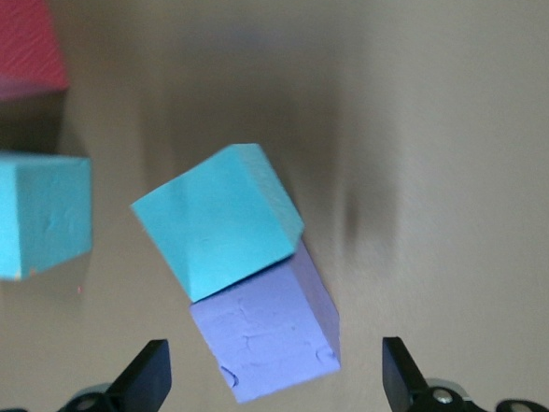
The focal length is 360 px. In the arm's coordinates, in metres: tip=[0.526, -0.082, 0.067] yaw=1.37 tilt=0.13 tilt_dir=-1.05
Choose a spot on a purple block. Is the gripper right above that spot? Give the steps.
Purple block: pixel (271, 329)
Going straight down, the gripper lands at: (283, 320)
Gap right in the picture ≈ -0.006 m
Gap up in the picture ≈ -0.005 m
Picture right, in the arm's axes = (cos(yaw), sin(yaw)) = (cos(1.37), sin(1.37)) = (0.199, 0.980)
Picture up, in the arm's axes = (-sin(yaw), cos(yaw)) = (-0.980, 0.199)
Move = gap right × picture right + gap up × picture up = -0.006 × (0.199, 0.980) + (-0.005) × (-0.980, 0.199) = (0.004, -0.007) m
Goal = tip + move = (0.526, -0.082) + (0.004, -0.007) = (0.530, -0.089) m
Distance to move = √(0.004² + (-0.007)²) = 0.008 m
Lined up (within 0.02 m)? 0.008 < 0.02, so yes
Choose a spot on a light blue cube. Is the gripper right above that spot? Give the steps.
Light blue cube: pixel (44, 189)
Going straight down, the gripper lands at: (283, 320)
Gap right in the picture ≈ -0.135 m
Gap up in the picture ≈ 0.065 m
Picture right, in the arm's axes = (cos(yaw), sin(yaw)) = (cos(1.37), sin(1.37)) = (0.199, 0.980)
Picture up, in the arm's axes = (-sin(yaw), cos(yaw)) = (-0.980, 0.199)
Move = gap right × picture right + gap up × picture up = -0.135 × (0.199, 0.980) + 0.065 × (-0.980, 0.199) = (-0.091, -0.119) m
Goal = tip + move = (0.526, -0.082) + (-0.091, -0.119) = (0.435, -0.201) m
Distance to move = √((-0.091)² + (-0.119)²) = 0.150 m
Lined up (within 0.02 m)? 0.150 ≥ 0.02, so no
